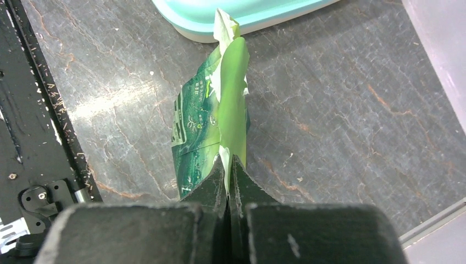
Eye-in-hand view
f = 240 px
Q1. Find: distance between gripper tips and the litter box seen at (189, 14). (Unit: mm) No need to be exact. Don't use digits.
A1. two hundred fifty-seven millimetres

